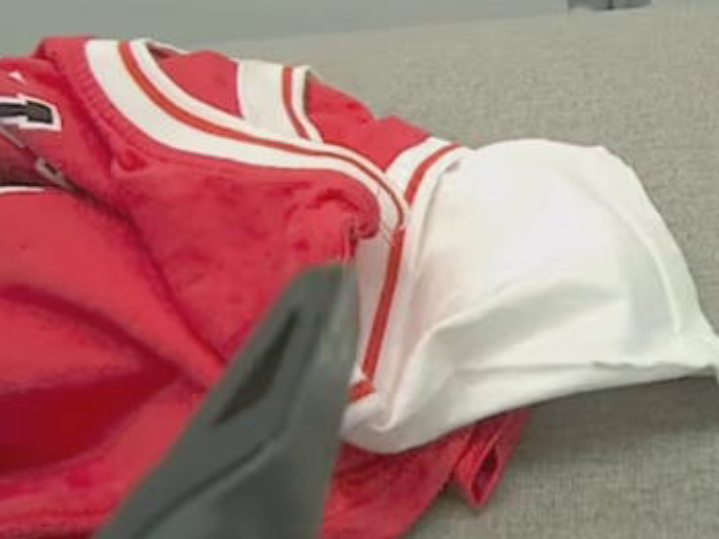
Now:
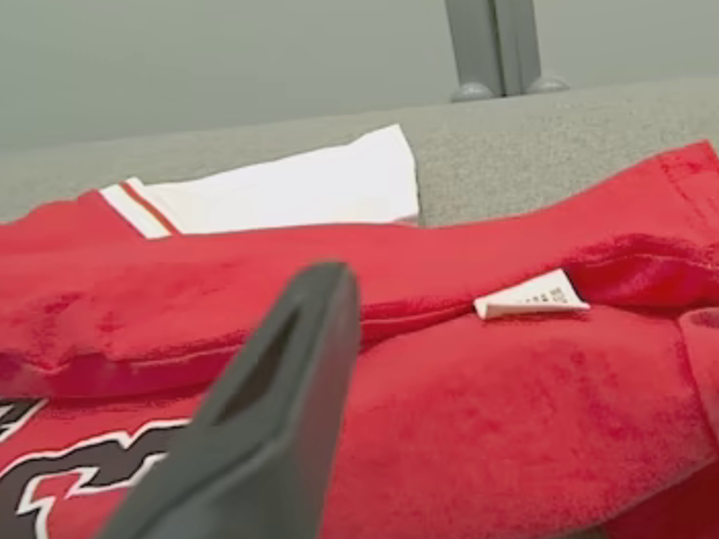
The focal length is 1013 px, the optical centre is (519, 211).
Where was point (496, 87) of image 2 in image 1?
[604, 10]
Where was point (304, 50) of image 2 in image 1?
out of view
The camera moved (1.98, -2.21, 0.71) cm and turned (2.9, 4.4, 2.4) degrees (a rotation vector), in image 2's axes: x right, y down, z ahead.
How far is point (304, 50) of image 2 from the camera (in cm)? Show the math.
Match in image 1: out of view, so can't triangulate
Depth by eye ≈ 86.9 cm
